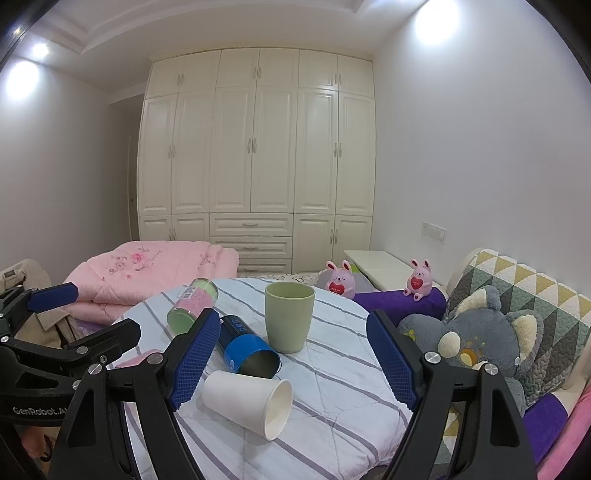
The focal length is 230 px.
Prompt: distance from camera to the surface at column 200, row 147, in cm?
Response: 191.0 cm

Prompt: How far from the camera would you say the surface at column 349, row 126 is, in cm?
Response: 199.9 cm

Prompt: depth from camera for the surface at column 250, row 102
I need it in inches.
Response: 73.3 in

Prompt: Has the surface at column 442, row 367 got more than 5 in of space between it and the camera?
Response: No

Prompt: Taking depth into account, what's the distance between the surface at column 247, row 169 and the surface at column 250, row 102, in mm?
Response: 666 mm

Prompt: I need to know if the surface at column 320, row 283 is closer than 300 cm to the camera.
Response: Yes

